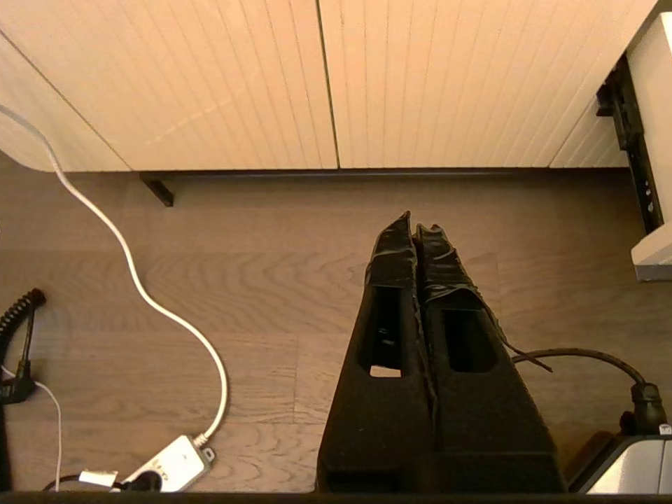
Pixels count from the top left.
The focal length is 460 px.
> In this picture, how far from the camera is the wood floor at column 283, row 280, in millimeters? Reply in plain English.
In camera coordinates, the wood floor at column 283, row 280 has a depth of 736 mm.
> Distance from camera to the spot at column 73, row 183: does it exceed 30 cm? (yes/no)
Yes
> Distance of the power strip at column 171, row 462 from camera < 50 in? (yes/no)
Yes
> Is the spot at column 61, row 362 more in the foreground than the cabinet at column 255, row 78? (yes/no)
No
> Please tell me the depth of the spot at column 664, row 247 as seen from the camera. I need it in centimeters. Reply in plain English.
The distance from the camera to the spot at column 664, row 247 is 37.2 cm.
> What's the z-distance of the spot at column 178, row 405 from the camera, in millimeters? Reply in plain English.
The spot at column 178, row 405 has a depth from the camera of 686 mm.
